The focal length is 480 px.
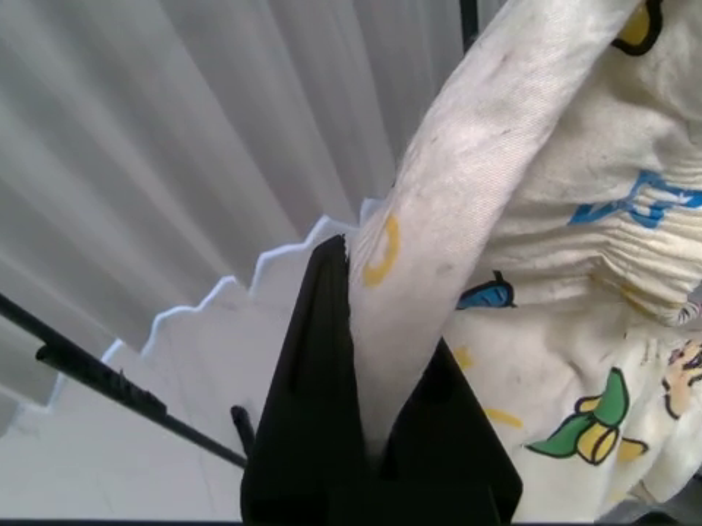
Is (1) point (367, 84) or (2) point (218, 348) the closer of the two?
(1) point (367, 84)

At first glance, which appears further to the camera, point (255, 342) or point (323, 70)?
point (255, 342)

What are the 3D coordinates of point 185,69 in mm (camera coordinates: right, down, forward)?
(-379, -443, 1046)

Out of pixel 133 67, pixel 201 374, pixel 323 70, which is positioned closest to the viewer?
pixel 133 67

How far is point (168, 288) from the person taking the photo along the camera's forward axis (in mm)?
1456

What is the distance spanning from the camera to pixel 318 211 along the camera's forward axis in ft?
5.113

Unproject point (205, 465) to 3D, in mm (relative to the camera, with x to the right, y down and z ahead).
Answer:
(-387, 540, 1219)

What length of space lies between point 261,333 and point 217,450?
489mm

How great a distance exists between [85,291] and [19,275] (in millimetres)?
176

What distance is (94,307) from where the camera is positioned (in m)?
1.342

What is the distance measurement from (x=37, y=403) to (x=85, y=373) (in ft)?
3.359

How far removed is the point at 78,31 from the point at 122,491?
114.5 cm

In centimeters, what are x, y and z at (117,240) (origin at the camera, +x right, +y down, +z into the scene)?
(-64.7, -6.3, 125.7)

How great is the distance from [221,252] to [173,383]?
0.430 meters

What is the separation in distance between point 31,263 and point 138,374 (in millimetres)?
480

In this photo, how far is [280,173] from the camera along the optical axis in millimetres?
1364

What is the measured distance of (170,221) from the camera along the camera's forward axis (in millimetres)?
1308

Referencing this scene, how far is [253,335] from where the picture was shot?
4.678ft

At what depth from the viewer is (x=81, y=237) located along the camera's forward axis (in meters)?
1.206

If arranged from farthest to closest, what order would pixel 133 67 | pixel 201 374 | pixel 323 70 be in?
1. pixel 201 374
2. pixel 323 70
3. pixel 133 67

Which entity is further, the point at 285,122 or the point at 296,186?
the point at 296,186

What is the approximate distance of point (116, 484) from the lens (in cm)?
124.4

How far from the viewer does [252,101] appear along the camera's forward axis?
3.881 feet
